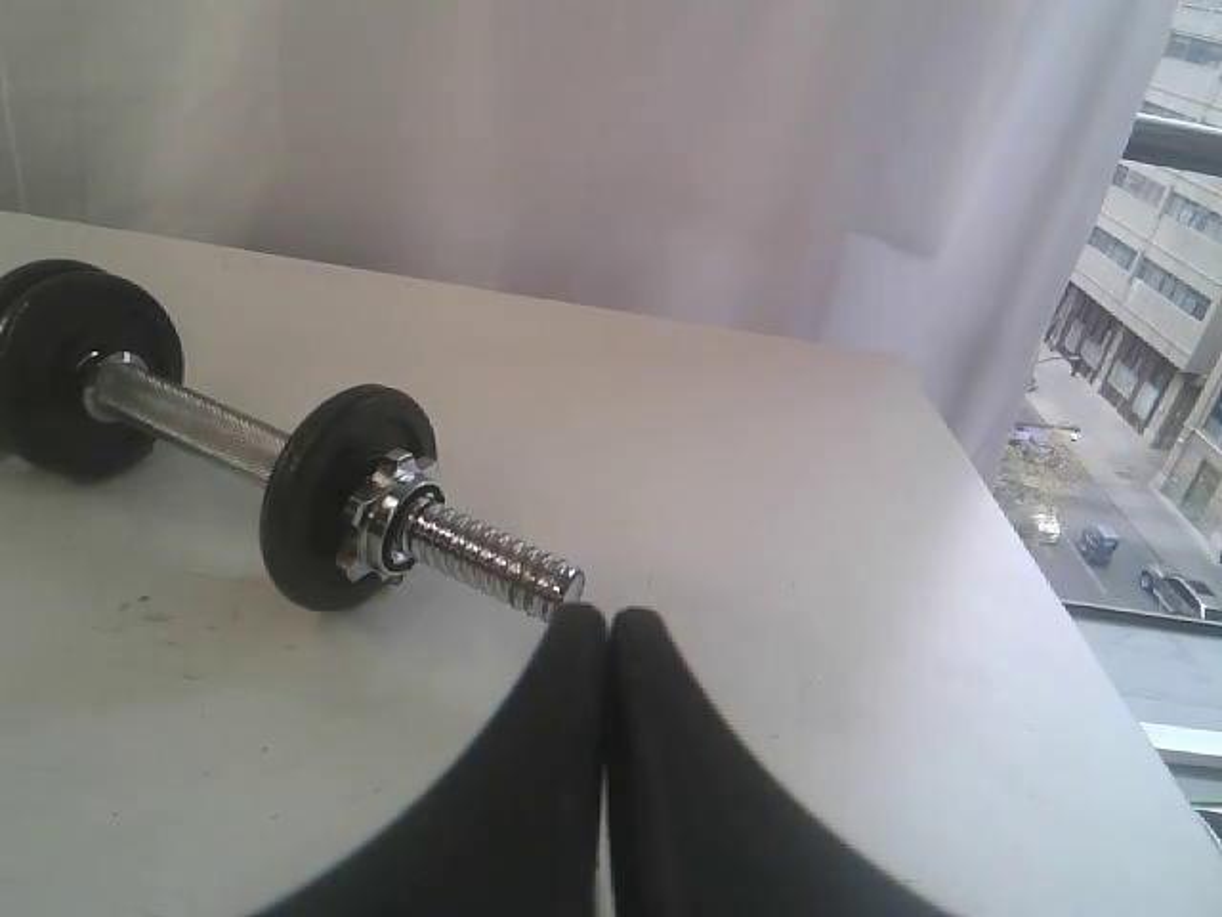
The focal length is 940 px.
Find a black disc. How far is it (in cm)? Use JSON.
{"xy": [367, 421], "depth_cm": 37.4}
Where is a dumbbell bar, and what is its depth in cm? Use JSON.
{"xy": [90, 352], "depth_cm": 42.7}
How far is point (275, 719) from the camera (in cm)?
33.4
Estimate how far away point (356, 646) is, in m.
0.371
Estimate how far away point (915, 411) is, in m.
0.649
